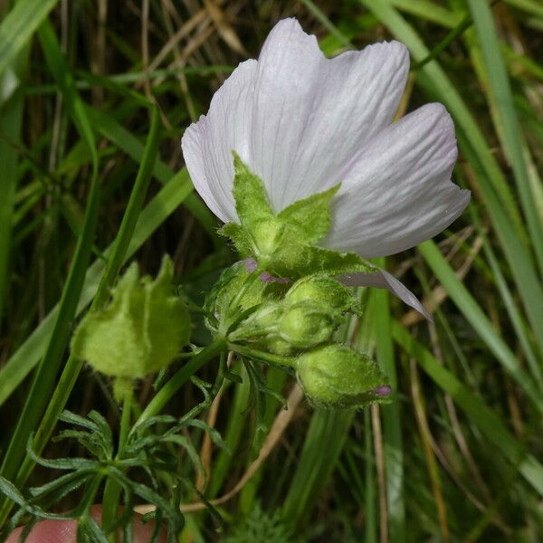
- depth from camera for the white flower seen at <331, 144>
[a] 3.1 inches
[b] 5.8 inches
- b
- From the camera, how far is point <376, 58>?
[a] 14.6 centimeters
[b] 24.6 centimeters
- a
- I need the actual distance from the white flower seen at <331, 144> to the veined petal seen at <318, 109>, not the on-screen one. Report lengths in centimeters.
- 0.5 centimeters
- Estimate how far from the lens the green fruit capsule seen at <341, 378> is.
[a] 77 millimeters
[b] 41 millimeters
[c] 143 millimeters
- c
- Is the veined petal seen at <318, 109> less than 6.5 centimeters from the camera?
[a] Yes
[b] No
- b
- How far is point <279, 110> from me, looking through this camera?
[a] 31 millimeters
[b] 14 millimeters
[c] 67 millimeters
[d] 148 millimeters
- d
